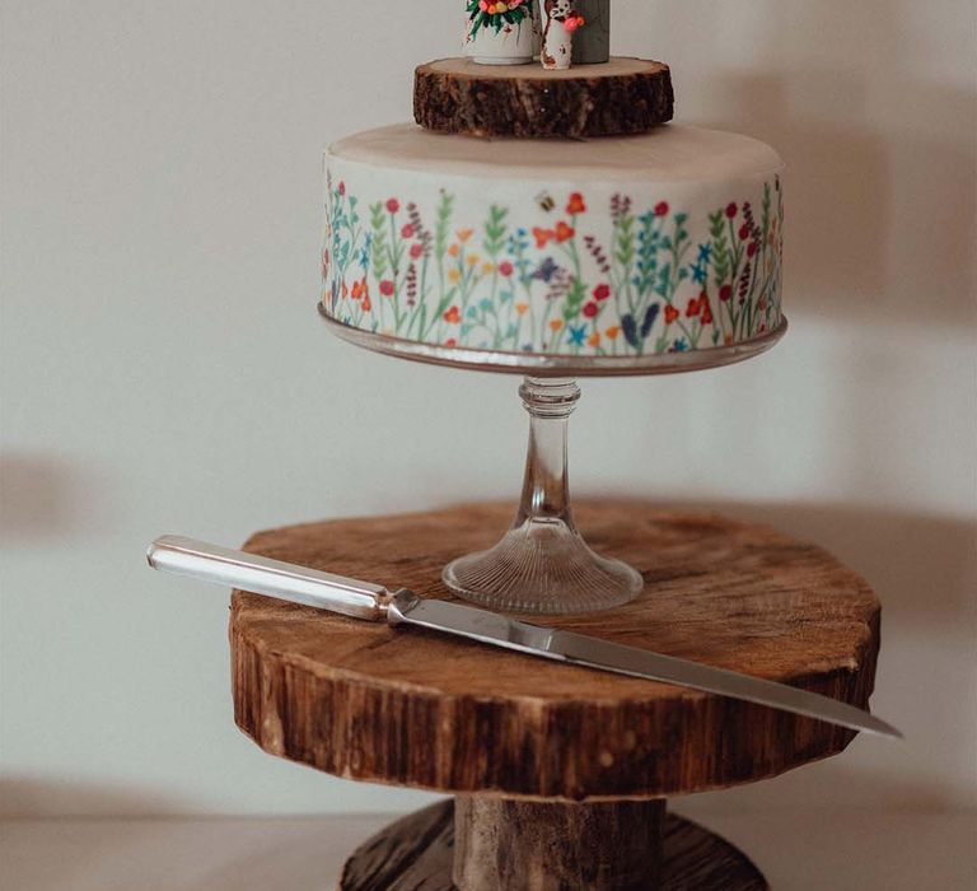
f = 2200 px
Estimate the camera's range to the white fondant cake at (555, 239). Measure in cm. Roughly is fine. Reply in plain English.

Along the camera's viewing axis, the white fondant cake at (555, 239) is 89 centimetres out.

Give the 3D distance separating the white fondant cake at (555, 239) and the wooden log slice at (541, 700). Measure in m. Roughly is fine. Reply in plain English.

The straight-line distance between the white fondant cake at (555, 239) and the wooden log slice at (541, 700) is 0.19 metres.

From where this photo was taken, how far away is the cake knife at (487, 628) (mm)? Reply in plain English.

From the viewpoint of this photo, the cake knife at (487, 628) is 944 millimetres away.

